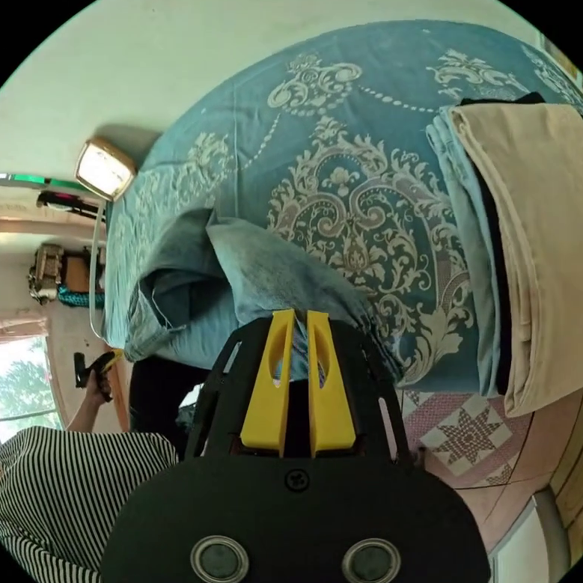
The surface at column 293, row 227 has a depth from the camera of 34.4 cm.
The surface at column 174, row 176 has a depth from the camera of 58.3 cm.
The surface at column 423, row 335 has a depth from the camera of 23.2 cm.
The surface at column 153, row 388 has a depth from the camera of 51.3 cm.
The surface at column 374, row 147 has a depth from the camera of 28.2 cm.
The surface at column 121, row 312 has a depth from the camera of 75.2 cm.
